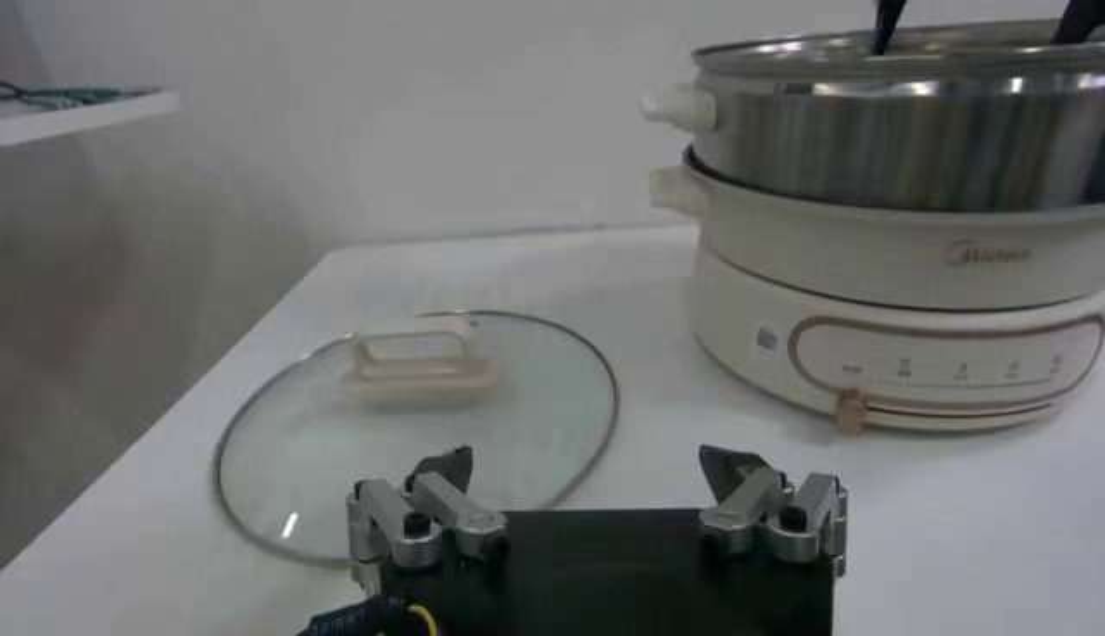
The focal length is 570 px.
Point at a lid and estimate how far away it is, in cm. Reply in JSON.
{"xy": [382, 403], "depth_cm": 42.7}
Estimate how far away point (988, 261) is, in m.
0.285
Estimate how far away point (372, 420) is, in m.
0.409
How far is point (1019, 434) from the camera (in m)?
0.350
